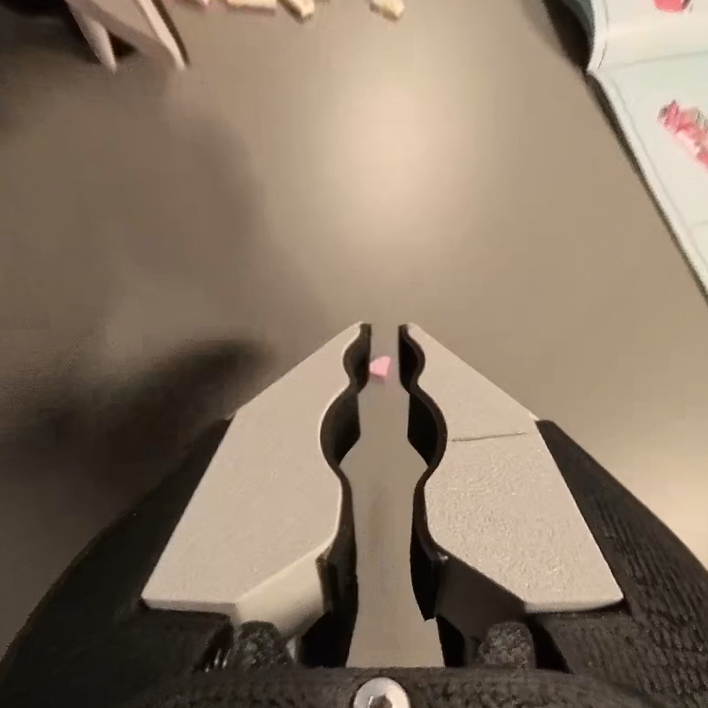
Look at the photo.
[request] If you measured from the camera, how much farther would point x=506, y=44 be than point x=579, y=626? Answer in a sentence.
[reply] The depth offset of point x=506, y=44 relative to point x=579, y=626 is 0.202m.
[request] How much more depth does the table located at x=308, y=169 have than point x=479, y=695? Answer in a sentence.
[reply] The range offset of the table located at x=308, y=169 beyond point x=479, y=695 is 0.176m.
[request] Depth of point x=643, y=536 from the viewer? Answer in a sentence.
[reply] Measured from the camera, point x=643, y=536 is 0.069m away.
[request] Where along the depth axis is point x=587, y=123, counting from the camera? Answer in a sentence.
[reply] Point x=587, y=123 is at a depth of 0.243m.
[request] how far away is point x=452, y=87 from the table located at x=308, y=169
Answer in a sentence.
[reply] Measured in 3D, the distance from the table located at x=308, y=169 to point x=452, y=87 is 0.089m.
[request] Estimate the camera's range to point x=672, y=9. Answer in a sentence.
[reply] Seen from the camera, point x=672, y=9 lies at a depth of 0.248m.
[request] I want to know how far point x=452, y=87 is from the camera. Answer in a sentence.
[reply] Looking through the camera, point x=452, y=87 is about 0.247m away.
